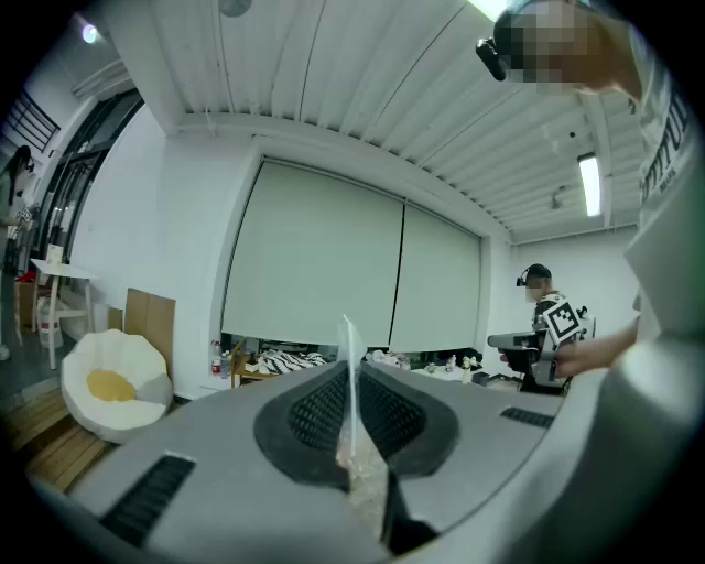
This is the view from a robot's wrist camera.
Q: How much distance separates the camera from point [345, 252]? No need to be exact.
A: approx. 1.7m
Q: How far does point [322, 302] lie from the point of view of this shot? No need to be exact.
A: approx. 1.6m
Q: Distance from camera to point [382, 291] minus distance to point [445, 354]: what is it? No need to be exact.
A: approx. -0.4m
